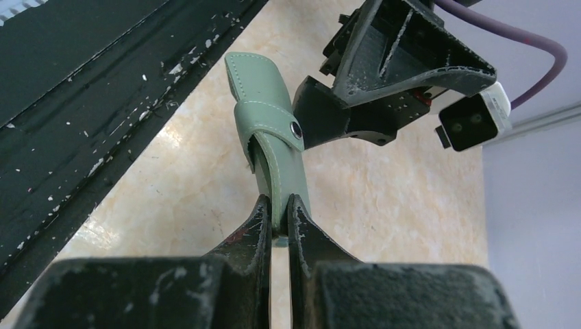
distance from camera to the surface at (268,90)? Approx. 15.6cm
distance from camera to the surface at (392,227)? Approx. 46.8cm
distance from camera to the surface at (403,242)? Approx. 47.6cm
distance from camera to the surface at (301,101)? Approx. 23.2cm
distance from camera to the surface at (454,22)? Approx. 68.7cm
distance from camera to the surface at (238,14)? Approx. 39.1cm
